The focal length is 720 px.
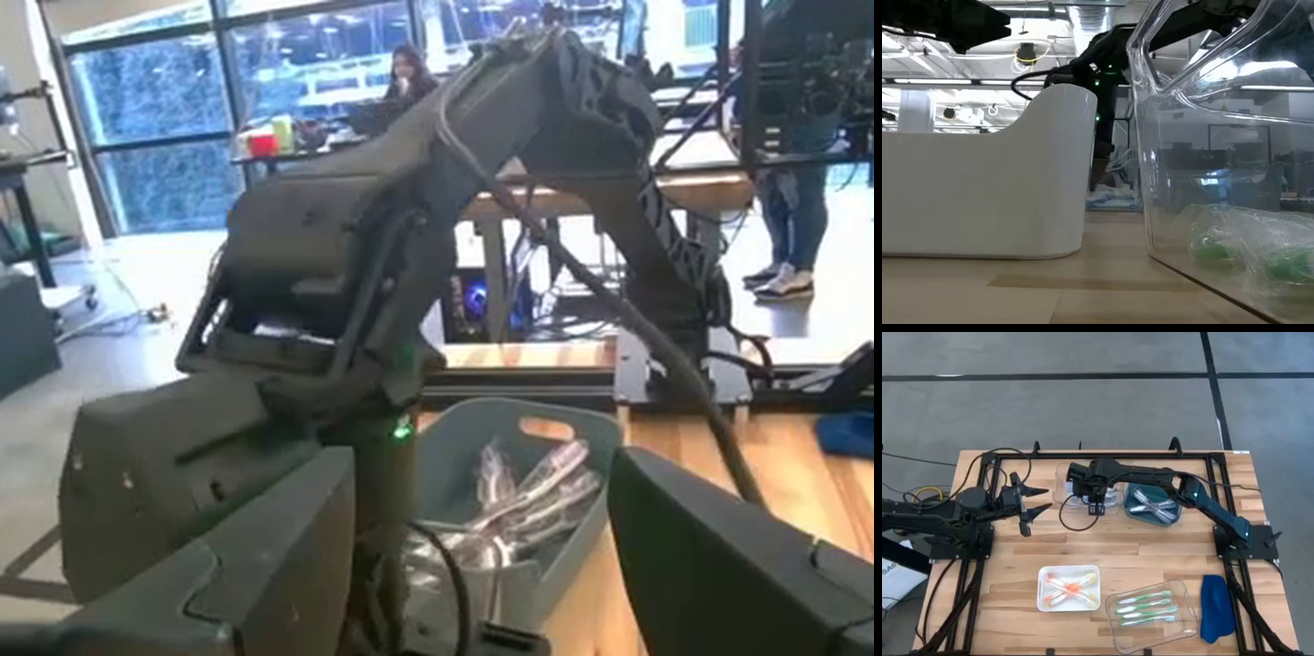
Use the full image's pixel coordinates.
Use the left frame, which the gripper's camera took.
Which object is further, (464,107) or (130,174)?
(130,174)

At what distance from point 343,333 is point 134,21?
526.7cm

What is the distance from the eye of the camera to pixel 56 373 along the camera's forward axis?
3642 millimetres

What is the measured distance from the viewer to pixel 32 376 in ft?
11.66

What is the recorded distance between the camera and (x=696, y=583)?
78mm

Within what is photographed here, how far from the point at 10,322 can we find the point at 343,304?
12.479 feet

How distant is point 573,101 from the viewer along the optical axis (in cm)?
40.3

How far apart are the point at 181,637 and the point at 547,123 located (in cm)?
39.3

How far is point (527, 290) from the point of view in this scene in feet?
8.74

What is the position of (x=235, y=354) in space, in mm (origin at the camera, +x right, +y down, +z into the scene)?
(-72, 9, 256)

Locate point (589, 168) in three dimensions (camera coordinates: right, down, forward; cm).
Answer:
(9.6, -10.0, 46.0)

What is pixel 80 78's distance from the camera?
16.355 feet

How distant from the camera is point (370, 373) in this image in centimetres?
23.9

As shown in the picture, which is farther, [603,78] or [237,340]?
[603,78]

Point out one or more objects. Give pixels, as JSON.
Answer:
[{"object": "standing person", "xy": [819, 5]}]

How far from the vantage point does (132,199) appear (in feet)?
17.00

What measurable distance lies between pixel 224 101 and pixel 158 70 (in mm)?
495

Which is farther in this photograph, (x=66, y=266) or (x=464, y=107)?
(x=66, y=266)
